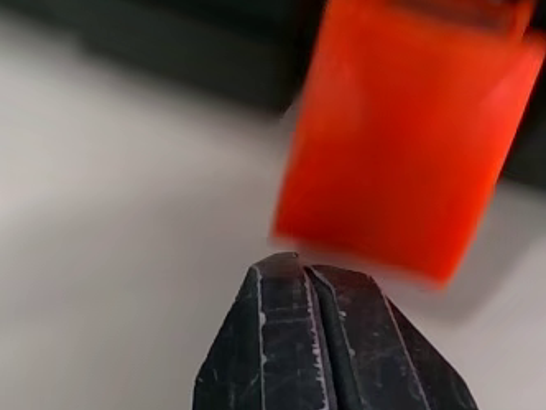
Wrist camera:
Need the farther of the point at <130, 200> and the point at <352, 38> from the camera. Tell me briefly.
Farther: the point at <130, 200>
Need the farther of the point at <439, 191> and the point at <194, 208> from the camera. Tell me briefly.
Farther: the point at <194, 208>
Need the farther of the point at <494, 274> and the point at <476, 58> from the camera. Tell me briefly.
Farther: the point at <494, 274>
Tell me how far it is between the point at <252, 282> and the point at <352, 38>. Tell me briefly.
Around 0.033 metres.
Need depth of the point at <252, 282> from the camera. Tell me briefly.
I'd estimate 0.083 metres.
Now find how far the point at <194, 208> is from the point at <130, 200>. Tell me briefly.
approx 0.012 metres
Can you measure the point at <439, 191> to the point at <494, 274>? Tell me briefly.
0.026 metres or so.
